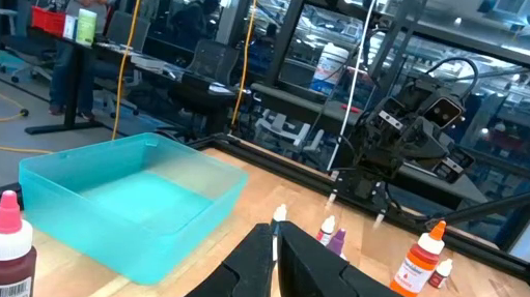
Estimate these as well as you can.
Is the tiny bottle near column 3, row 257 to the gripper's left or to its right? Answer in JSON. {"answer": "left"}
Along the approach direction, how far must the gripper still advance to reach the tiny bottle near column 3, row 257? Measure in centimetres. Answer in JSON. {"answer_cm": 7.5}
